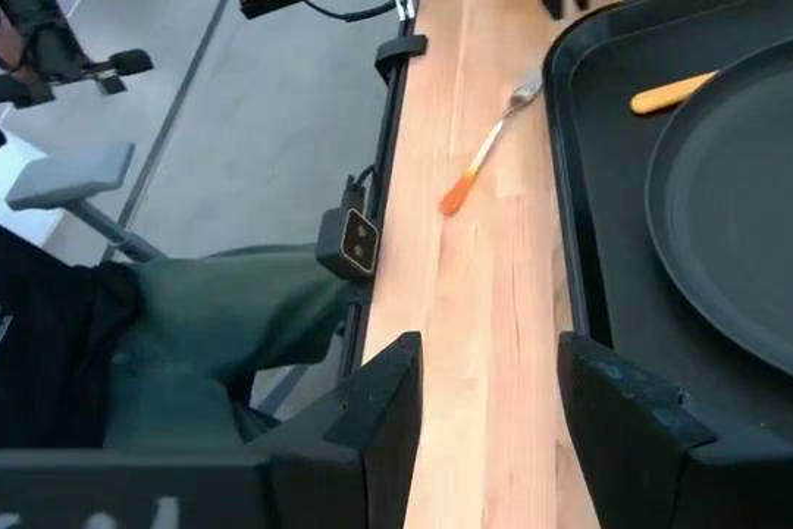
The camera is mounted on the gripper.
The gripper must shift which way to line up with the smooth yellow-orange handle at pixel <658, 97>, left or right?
right

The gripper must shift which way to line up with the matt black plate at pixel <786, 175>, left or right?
right

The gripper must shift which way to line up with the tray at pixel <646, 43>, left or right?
right

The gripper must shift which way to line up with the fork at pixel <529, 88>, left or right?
right

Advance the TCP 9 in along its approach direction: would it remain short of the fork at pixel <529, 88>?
yes

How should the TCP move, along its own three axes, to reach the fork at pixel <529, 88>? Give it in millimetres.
right 59, then up 57, then forward 366

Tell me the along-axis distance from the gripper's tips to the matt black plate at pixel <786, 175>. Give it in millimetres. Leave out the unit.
216

